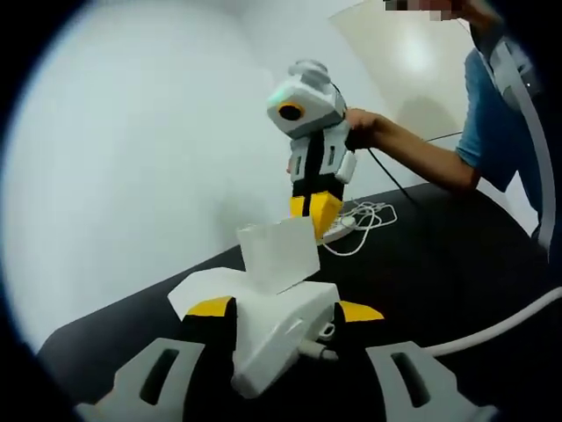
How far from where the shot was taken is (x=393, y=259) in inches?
7.11

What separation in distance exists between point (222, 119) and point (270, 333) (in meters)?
0.725

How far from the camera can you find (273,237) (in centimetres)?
13.5

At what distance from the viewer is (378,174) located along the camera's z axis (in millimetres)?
638

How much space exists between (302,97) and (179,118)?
0.555m

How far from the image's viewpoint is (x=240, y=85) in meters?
0.689

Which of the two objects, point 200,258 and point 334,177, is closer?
point 334,177

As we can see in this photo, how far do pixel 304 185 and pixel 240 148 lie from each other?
1.817 feet

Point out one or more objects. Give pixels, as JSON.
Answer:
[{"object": "coiled white cord", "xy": [360, 220]}]

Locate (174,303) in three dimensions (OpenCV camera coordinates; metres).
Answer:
(-0.129, 0.102, 0.168)

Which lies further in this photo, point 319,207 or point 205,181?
point 205,181

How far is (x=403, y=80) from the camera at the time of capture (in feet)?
1.459

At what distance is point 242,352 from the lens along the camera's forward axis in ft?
0.262

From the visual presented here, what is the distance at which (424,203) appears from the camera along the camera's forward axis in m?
0.320

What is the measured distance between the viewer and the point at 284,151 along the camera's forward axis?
2.762ft

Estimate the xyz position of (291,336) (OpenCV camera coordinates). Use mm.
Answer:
(3, 73, 95)

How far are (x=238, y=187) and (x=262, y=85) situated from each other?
597 mm

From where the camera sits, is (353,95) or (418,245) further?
(353,95)
